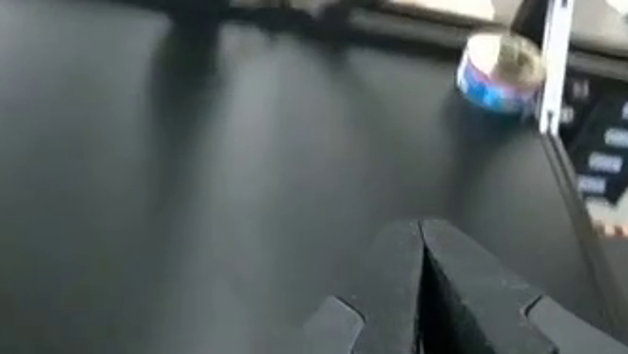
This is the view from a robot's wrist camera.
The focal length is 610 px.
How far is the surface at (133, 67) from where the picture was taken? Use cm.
55.9 centimetres
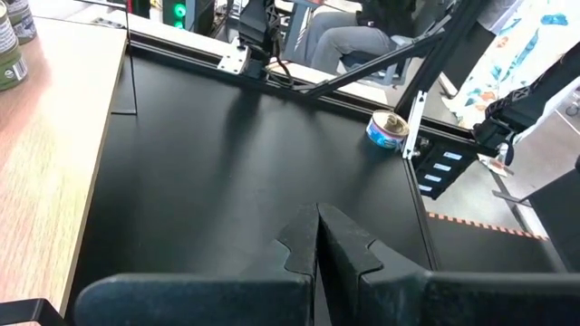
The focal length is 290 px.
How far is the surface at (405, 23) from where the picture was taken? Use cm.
181.0 centimetres
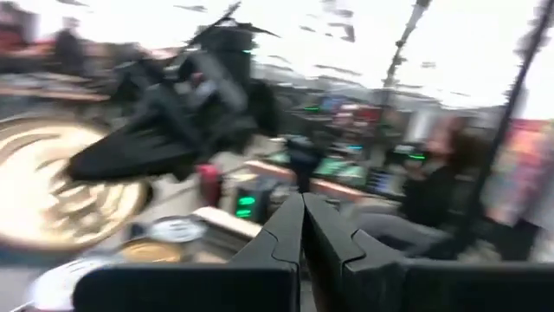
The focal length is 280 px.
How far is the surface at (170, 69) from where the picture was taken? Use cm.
23.5 centimetres
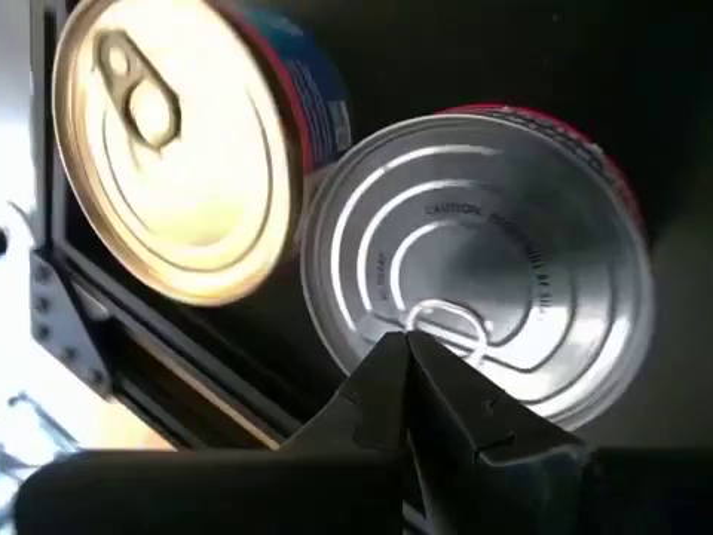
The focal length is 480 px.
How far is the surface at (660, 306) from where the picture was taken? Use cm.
12.6 centimetres
